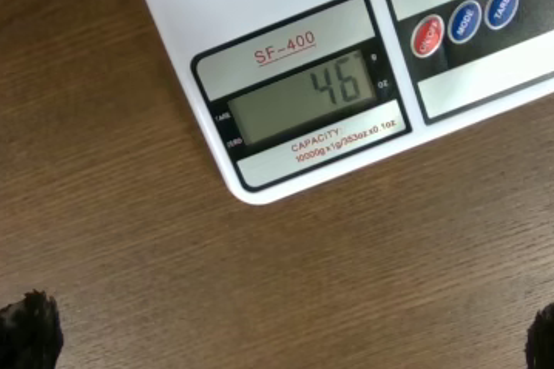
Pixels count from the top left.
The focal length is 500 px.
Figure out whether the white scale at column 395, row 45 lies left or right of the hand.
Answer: right
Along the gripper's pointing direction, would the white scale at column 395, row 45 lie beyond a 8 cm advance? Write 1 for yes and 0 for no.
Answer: 1
